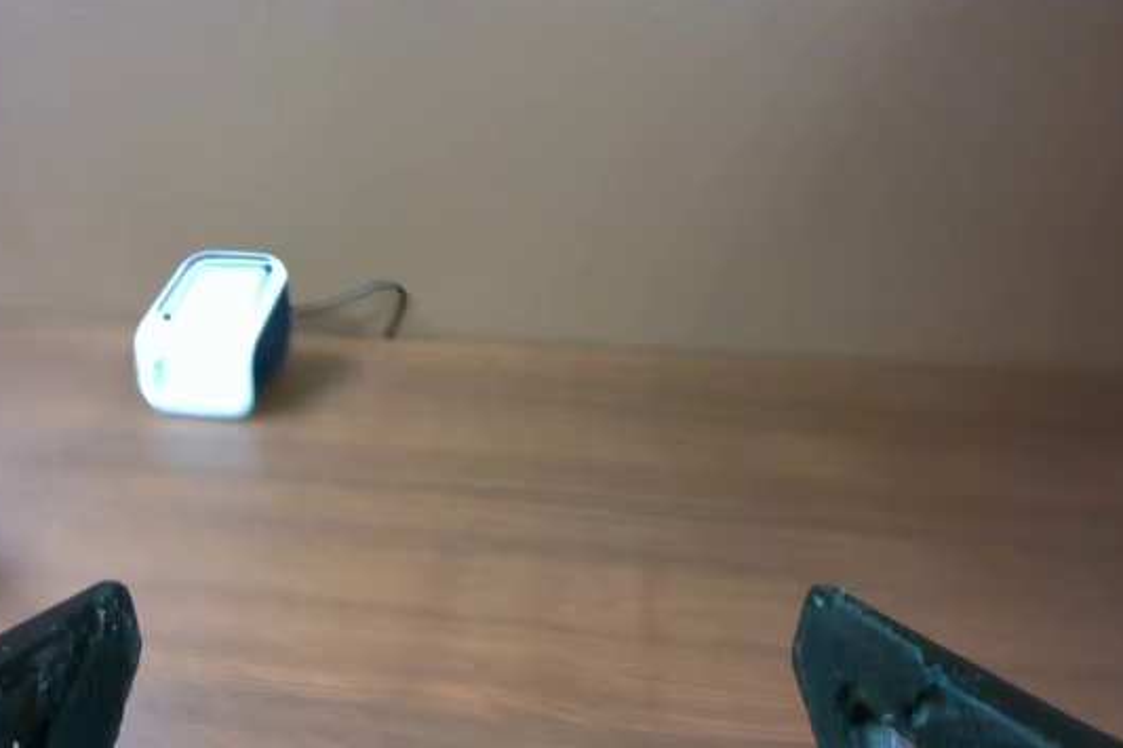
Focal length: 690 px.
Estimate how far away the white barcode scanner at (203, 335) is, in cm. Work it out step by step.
Real size ≈ 11.2 cm
Edge pixels: (135, 335), (289, 335)
Size in the image = 289 − 135 = 154 px
Depth = focal length × real size / size in the image = 690 × 11.2 / 154 = 50.2 cm
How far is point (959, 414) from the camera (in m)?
0.53
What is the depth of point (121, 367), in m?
0.59
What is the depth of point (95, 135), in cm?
60.0
